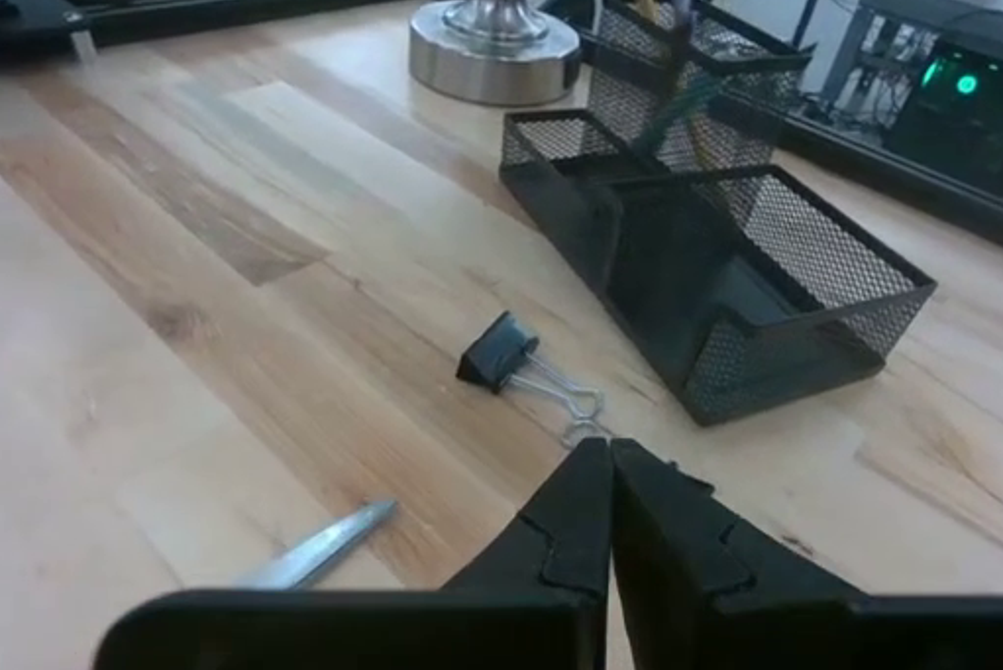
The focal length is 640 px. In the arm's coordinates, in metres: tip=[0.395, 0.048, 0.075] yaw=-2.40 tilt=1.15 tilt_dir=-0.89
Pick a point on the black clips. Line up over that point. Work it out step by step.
Black clips: at (501, 352)
Spot straight below the gripper: (534, 667)
Gap right in the picture: about -0.016 m
Gap up in the picture: about 0.116 m
Picture right, in the arm's axes = (cos(yaw), sin(yaw)) = (cos(-2.40), sin(-2.40)) = (-0.737, -0.675)
Picture up, in the arm's axes = (-sin(yaw), cos(yaw)) = (0.675, -0.737)
Move = gap right * picture right + gap up * picture up = -0.016 * (-0.737, -0.675) + 0.116 * (0.675, -0.737) = (0.090, -0.075) m
Target = tip + move = (0.395, 0.048) + (0.090, -0.075) = (0.485, -0.027) m
Distance to move = sqrt(0.090^2 + (-0.075)^2) = 0.117 m
Lined up before the move (within 0.02 m)? 0.117 >= 0.02, so no
